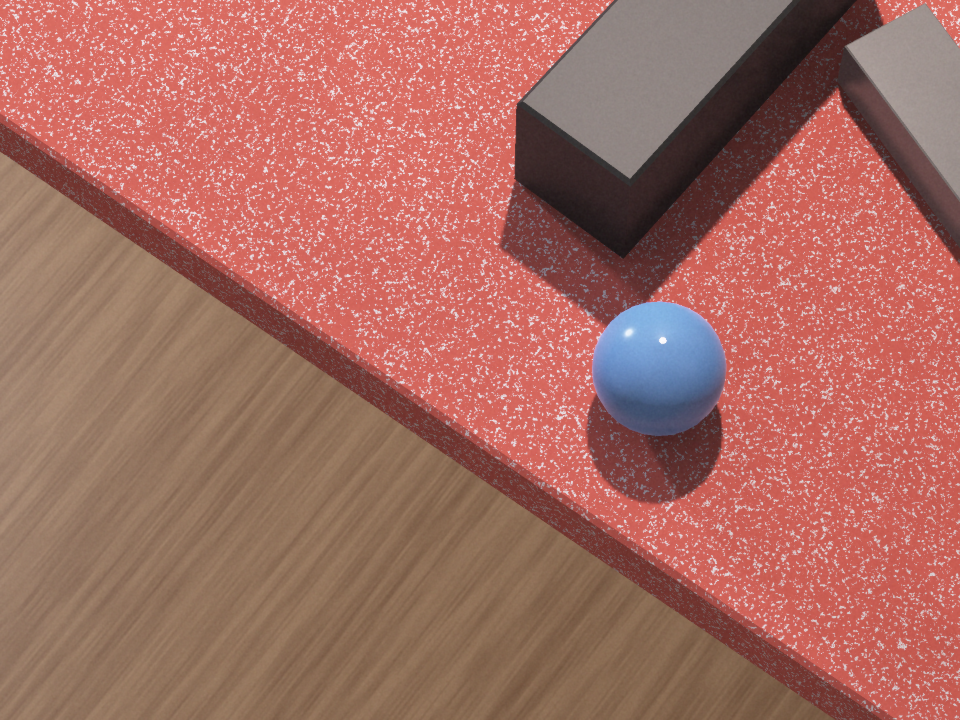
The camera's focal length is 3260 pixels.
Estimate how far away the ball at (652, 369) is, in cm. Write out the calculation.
Actual size ~ 4.2 cm
Opposite edges: (592, 369), (726, 369)
Size in pixels = 726 - 592 = 134 px
Distance from the camera = focal length * actual size / size in pixels = 3260 * 4.2 / 134 = 102.2 cm
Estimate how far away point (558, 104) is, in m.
1.041
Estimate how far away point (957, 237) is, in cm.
107.8
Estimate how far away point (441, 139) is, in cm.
109.7
